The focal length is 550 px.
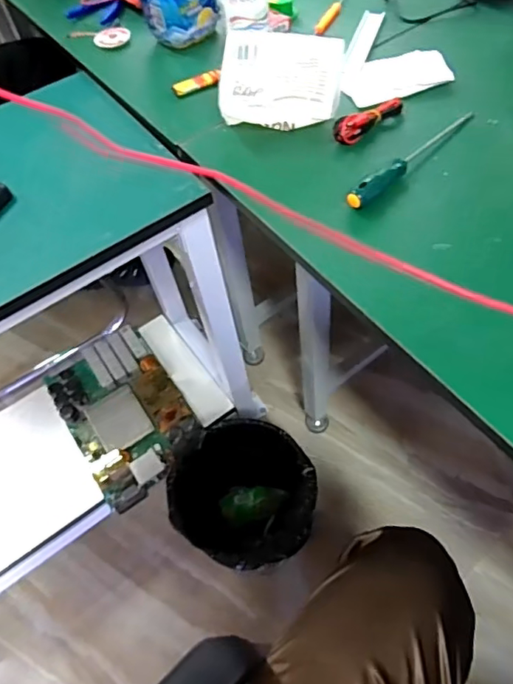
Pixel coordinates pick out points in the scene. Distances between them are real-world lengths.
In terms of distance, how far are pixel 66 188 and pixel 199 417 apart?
1.800 feet

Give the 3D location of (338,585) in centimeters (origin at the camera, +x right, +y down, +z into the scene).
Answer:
(8.9, 26.0, 60.6)

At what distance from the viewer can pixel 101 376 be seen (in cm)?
116.7

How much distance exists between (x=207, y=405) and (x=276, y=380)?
0.28 m

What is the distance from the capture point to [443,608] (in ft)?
1.92

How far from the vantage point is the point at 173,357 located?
1.22 meters

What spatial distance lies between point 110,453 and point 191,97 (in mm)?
668

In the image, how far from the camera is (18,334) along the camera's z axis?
1.42 m

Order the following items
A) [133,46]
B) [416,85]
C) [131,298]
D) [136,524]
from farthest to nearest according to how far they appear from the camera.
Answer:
[131,298], [136,524], [133,46], [416,85]

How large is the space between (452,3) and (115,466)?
0.98 metres

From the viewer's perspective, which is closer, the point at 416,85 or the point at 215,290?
the point at 416,85

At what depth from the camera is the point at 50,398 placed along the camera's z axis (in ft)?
3.82

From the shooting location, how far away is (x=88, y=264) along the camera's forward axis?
0.62m

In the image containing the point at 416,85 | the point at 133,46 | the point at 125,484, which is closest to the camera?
the point at 416,85

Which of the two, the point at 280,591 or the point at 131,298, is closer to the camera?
the point at 280,591

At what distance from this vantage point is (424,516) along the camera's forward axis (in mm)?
1118

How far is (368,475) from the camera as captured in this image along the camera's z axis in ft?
3.87

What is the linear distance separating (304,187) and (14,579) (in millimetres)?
876

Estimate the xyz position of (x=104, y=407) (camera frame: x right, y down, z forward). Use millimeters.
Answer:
(-301, 128, 1136)

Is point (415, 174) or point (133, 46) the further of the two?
point (133, 46)

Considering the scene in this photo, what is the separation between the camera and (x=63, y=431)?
3.686ft

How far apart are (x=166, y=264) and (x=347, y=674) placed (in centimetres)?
81.1

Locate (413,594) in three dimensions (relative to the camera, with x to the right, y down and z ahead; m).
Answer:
(0.163, 0.260, 0.577)
